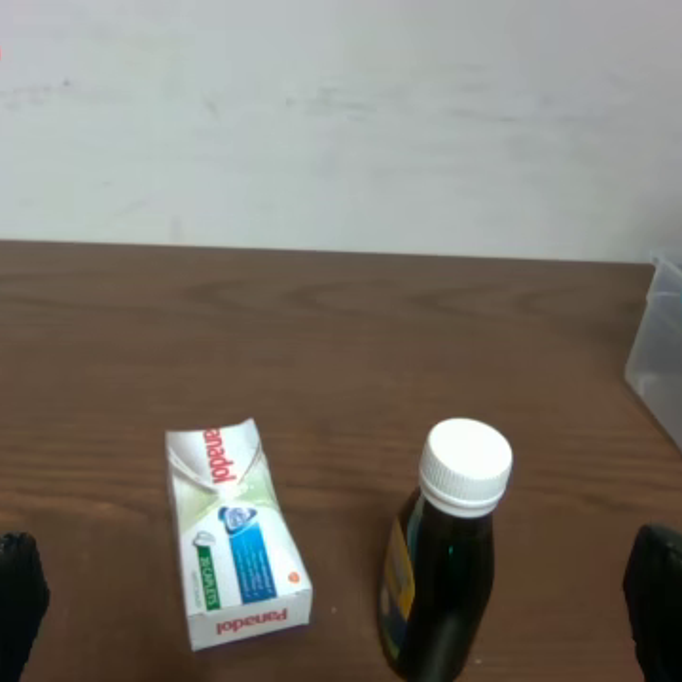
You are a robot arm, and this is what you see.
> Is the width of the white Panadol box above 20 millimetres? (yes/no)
yes
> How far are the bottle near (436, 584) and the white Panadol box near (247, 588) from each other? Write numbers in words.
seventy-seven millimetres
